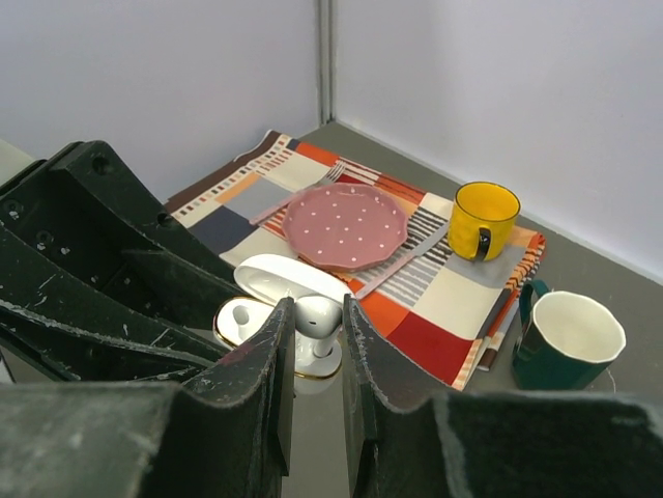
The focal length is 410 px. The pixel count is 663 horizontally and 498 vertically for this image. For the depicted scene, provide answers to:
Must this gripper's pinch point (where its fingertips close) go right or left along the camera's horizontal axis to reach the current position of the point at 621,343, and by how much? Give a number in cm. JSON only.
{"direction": "right", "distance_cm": 27.6}

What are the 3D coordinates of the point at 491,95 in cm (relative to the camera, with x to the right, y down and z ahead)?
(25.9, -25.2, 65.1)

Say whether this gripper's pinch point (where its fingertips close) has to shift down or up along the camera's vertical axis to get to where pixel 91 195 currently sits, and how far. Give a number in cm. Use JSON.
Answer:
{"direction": "up", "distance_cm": 4.2}

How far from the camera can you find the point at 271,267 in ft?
0.52

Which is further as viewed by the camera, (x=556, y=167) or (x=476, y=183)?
(x=556, y=167)

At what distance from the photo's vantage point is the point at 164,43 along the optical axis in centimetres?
61.6

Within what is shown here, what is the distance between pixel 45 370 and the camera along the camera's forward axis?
0.529 feet

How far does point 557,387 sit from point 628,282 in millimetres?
270

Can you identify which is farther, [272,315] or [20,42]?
[20,42]

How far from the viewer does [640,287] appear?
0.57 metres

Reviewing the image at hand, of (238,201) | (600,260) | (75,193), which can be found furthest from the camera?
(238,201)

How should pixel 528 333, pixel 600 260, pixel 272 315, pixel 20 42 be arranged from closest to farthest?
pixel 272 315, pixel 528 333, pixel 20 42, pixel 600 260

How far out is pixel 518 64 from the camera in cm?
59.7

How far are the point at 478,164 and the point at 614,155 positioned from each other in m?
0.22

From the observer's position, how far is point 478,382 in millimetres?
471

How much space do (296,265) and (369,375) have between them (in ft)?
0.28

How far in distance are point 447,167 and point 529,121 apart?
0.588 ft

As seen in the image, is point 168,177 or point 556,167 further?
point 168,177

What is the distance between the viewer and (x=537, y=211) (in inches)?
27.19

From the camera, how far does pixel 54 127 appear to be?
569 mm

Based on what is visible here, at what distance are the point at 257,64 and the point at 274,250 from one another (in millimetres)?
374

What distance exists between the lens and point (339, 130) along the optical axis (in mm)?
883

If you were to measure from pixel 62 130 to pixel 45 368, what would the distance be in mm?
548

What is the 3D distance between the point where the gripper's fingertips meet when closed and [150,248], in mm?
79

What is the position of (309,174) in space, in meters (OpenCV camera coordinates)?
(-0.041, -0.144, 0.756)

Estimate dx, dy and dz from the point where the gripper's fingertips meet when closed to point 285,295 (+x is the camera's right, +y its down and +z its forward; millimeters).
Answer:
(-15, -3, 13)

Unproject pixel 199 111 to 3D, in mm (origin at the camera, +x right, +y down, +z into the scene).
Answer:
(-234, -250, 718)
